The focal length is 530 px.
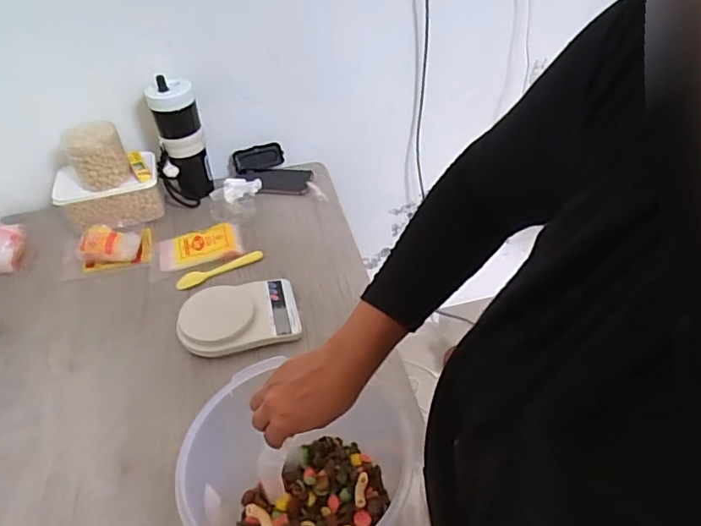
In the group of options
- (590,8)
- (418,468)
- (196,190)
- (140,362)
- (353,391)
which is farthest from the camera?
(590,8)

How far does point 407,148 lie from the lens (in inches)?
53.64

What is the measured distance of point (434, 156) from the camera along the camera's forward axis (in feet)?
4.585

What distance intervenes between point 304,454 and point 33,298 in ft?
1.926

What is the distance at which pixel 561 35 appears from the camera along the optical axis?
1220 mm

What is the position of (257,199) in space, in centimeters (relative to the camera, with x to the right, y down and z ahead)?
(-18.5, -12.5, 105.6)

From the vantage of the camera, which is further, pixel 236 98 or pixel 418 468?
pixel 236 98

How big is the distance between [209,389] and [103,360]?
0.559ft

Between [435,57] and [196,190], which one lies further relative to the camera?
[435,57]

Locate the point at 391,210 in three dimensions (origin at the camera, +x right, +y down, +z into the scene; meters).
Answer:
(0.110, -0.139, 1.418)

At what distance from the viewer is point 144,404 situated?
0.741m

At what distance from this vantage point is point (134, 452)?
2.264ft

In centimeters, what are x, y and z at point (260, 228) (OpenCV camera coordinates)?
(-17.2, -6.6, 101.6)

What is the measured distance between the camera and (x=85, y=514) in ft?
2.083

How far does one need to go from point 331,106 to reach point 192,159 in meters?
0.423

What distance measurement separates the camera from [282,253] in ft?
3.167

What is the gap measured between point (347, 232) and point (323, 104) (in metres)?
0.470

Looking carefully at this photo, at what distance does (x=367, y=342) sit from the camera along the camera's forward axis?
1.666 ft

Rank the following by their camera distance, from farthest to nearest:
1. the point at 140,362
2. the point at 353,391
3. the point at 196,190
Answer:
the point at 196,190
the point at 140,362
the point at 353,391

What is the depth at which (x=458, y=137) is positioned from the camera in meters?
1.390

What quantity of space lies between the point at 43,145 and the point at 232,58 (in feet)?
1.343

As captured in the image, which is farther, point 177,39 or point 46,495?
point 177,39

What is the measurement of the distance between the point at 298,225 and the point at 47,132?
1.698 feet
